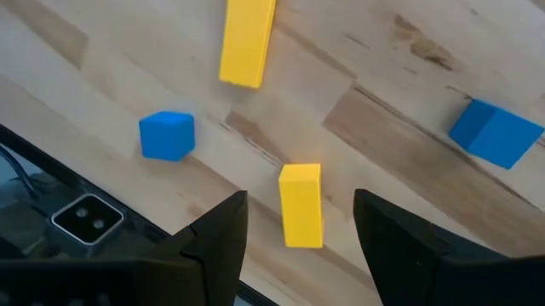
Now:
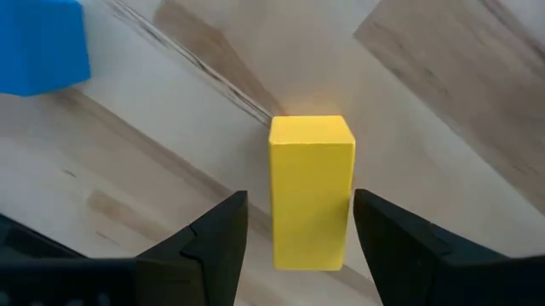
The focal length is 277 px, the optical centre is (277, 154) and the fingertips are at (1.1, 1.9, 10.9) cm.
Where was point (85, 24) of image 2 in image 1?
[194, 125]
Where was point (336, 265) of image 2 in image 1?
[319, 244]
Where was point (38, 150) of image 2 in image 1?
[167, 184]
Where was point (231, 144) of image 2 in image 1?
[262, 178]
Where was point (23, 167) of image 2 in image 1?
[158, 192]
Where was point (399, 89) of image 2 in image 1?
[350, 149]
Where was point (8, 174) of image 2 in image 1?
[150, 195]
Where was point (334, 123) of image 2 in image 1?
[313, 168]
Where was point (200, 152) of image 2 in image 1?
[246, 183]
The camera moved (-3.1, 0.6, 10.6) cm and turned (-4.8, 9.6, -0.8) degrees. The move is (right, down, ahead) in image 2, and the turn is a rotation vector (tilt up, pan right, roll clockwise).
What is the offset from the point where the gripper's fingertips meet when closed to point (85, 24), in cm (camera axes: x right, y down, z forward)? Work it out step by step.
Same point in image 1: (194, 125)
Lens distortion: small
With the camera's turn undone = (194, 125) rotated by (4.8, -9.6, 0.8) degrees = (139, 97)
Disparity in y = 97 - 24 = 73 px
Pixels from centre = 97 - 154 = -57 px
Depth = (focal length · move down - pixels from centre · move ahead) / disparity = (277 · 0.6 - (-57) · 10.6) / 73 = (166.2 - (-604.2)) / 73 = 770.4 / 73 = 10.6 cm
Right of the camera = (x - centre x) · depth / focal length = (85 - 277) · 10.6 / 277 = -7.3 cm
Down from the camera = (y - centre y) · depth / focal length = (24 - 154) · 10.6 / 277 = -5.0 cm
From the fingertips = (right, down, depth) - fingertips = (-7.3, -5.0, 10.6) - (1.1, 1.9, 10.9) = (-8.4, -6.9, -0.3) cm
Between the fingers? no
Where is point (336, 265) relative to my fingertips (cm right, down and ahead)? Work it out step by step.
Same point in image 1: (319, 244)
Lens distortion: small
With the camera's turn undone = (319, 244) rotated by (4.8, -9.6, 0.8) degrees = (271, 218)
Disparity in x = 271 - 336 = -65 px
Pixels from centre = 271 - 277 = -6 px
Depth = (focal length · move right - pixels from centre · move ahead) / disparity = (277 · (-3.1) - (-6) · 10.6) / (-65) = (-858.7 - (-63.6)) / (-65) = -795.1 / (-65) = 12.2 cm
Right of the camera = (x - centre x) · depth / focal length = (336 - 277) · 12.2 / 277 = 2.6 cm
Down from the camera = (y - centre y) · depth / focal length = (265 - 154) · 12.2 / 277 = 4.9 cm
From the fingertips = (right, down, depth) - fingertips = (2.6, 4.9, 12.2) - (1.1, 1.9, 10.9) = (1.5, 3.0, 1.3) cm
Between the fingers? no
